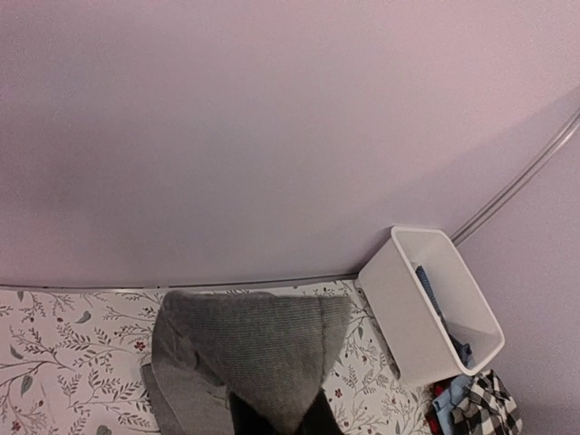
**Question:** Can you tell me whether the spot at (149,415) or the spot at (462,252) is closer to the camera?
**Answer:** the spot at (149,415)

**Question:** Could you check if the spot at (451,88) is closer to the camera than 20 centimeters?
**Answer:** nope

**Question:** Distance of the spot at (478,397) from the lens? Use cm.
**Answer:** 49.8 centimeters

**Question:** Depth of the spot at (310,147) from the viewer? Use cm.
**Answer:** 35.1 centimeters

**Question:** Give the 3D distance separating the spot at (310,147) and the spot at (149,415). Use cm.
**Answer:** 40.5 centimeters

